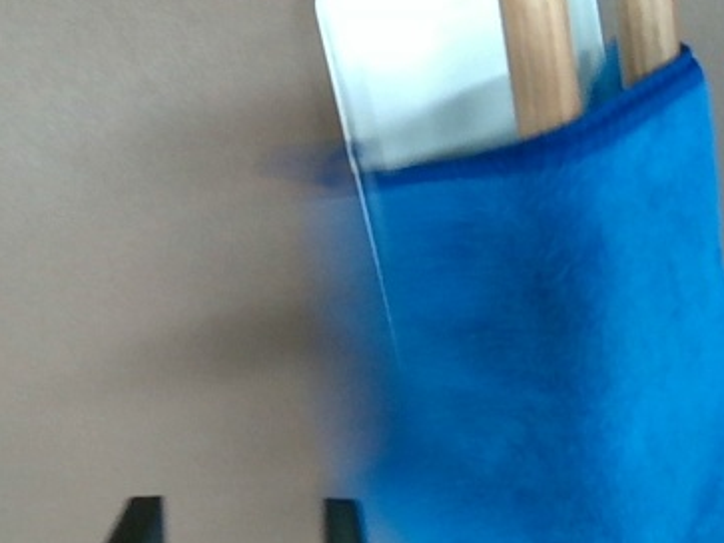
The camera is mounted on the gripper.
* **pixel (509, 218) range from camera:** 20 centimetres
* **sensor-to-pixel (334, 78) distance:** 31 centimetres
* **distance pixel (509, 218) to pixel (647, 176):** 3 centimetres
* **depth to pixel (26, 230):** 31 centimetres
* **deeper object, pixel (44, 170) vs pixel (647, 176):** pixel (44, 170)
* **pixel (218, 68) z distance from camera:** 31 centimetres
